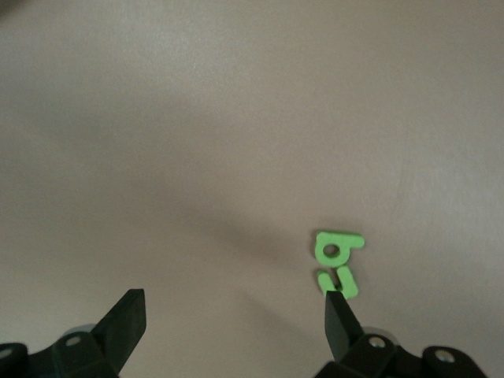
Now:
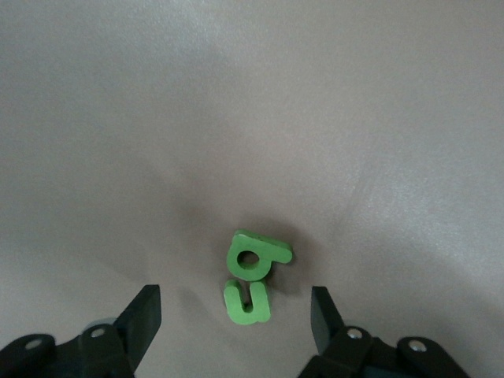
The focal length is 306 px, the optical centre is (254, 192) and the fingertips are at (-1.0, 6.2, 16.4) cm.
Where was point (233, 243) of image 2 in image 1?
[318, 241]
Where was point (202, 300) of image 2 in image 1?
[302, 288]
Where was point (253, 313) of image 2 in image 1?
[344, 291]
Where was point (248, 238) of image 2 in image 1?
[328, 234]
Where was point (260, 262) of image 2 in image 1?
[341, 251]
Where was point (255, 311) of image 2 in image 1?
[345, 289]
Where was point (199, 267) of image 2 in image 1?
[295, 264]
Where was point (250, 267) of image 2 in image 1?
[334, 256]
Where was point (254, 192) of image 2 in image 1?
[324, 199]
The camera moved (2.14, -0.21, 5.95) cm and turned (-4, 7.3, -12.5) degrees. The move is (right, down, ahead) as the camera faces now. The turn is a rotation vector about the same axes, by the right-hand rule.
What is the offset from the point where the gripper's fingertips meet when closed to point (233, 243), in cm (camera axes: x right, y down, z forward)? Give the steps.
Match in image 1: (318, 241)
Lens distortion: small
With the camera's turn undone = (318, 241) rotated by (4, -7.3, 12.5) degrees = (269, 227)
Parallax in x = 269 - 233 = 36 px
Pixels from centre = 269 - 254 = 15 px
Depth = (focal length * move right - pixels from centre * move ahead) / parallax = (306 * 2.14 - 15 * 5.95) / 36 = (654.84 - 89.25) / 36 = 565.59 / 36 = 15.7 cm
Right of the camera = (x - centre x) * depth / focal length = (233 - 254) * 15.7 / 306 = -1.1 cm
Down from the camera = (y - centre y) * depth / focal length = (243 - 192) * 15.7 / 306 = 2.6 cm
From the fingertips = (right, down, depth) - fingertips = (-1.1, 2.6, 15.7) - (-1.0, 6.2, 16.4) = (-0.1, -3.6, -0.7) cm
Would closing now pinch that exact spot? no
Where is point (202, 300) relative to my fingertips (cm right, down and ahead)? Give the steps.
Match in image 1: (302, 288)
Lens distortion: small
With the camera's turn undone = (302, 288) rotated by (4, -7.3, 12.5) degrees = (243, 268)
Parallax in x = 243 - 202 = 41 px
Pixels from centre = 243 - 254 = -11 px
Depth = (focal length * move right - pixels from centre * move ahead) / parallax = (306 * 2.14 - (-11) * 5.95) / 41 = (654.84 - (-65.45)) / 41 = 720.29 / 41 = 17.6 cm
Right of the camera = (x - centre x) * depth / focal length = (202 - 254) * 17.6 / 306 = -3.0 cm
Down from the camera = (y - centre y) * depth / focal length = (300 - 192) * 17.6 / 306 = 6.2 cm
From the fingertips = (right, down, depth) - fingertips = (-3.0, 6.2, 17.6) - (-1.0, 6.2, 16.4) = (-2.0, 0.0, 1.2) cm
Would closing now pinch that exact spot? maybe
